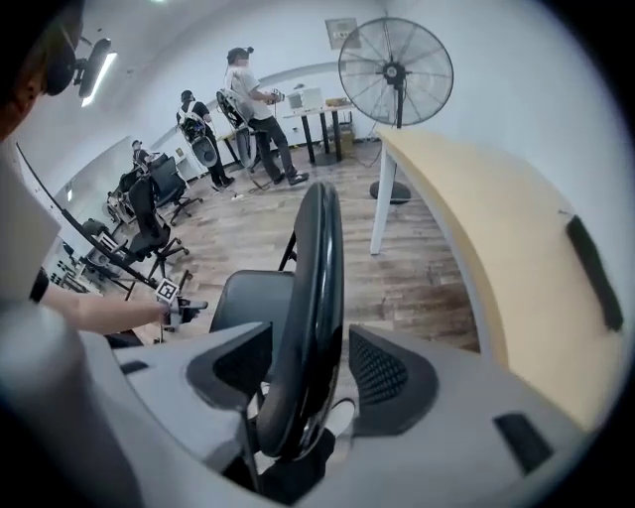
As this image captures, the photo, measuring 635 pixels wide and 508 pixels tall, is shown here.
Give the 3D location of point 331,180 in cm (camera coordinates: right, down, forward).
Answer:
(28.3, -91.1, 172.3)

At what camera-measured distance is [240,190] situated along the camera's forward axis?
81.55 inches

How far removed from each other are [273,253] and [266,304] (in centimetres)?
73.6

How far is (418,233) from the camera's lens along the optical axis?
3.446 feet

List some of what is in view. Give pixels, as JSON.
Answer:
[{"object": "round fan", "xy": [394, 69]}]

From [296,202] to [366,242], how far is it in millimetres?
879

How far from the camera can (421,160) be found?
273mm

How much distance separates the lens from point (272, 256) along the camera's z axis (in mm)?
1200

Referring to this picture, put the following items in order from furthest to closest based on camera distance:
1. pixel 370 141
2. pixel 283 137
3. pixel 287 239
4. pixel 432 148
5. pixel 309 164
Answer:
1. pixel 370 141
2. pixel 309 164
3. pixel 283 137
4. pixel 287 239
5. pixel 432 148

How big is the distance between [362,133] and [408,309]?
312.0 cm

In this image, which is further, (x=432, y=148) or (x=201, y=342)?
(x=432, y=148)

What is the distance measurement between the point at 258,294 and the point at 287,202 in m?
1.29

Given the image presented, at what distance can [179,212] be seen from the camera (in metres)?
2.28

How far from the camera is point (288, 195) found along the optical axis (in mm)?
1690

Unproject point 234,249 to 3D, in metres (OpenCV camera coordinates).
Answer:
(-0.708, -0.041, 1.344)

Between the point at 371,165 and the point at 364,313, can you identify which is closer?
the point at 364,313

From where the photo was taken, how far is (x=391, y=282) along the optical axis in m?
0.89

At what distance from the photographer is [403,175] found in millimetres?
1556
